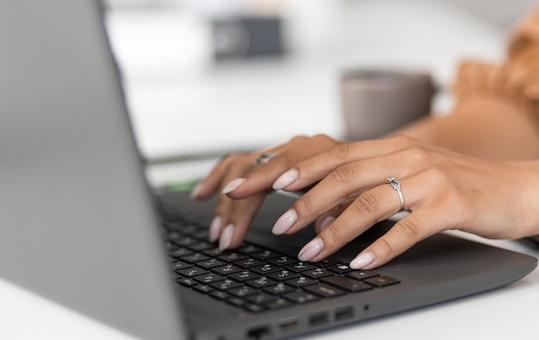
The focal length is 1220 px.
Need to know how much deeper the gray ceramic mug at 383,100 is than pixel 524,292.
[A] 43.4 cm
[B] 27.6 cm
[A]
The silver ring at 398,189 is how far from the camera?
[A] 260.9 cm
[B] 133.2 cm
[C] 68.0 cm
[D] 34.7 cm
[C]
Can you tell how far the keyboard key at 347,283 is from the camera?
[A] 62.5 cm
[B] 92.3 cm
[A]
